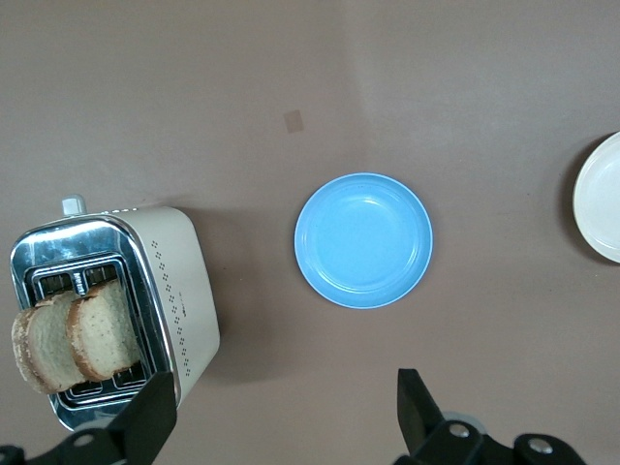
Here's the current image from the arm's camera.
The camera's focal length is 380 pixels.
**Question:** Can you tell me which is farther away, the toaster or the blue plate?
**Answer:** The blue plate.

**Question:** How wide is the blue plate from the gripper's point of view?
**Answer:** About 19.8 centimeters.

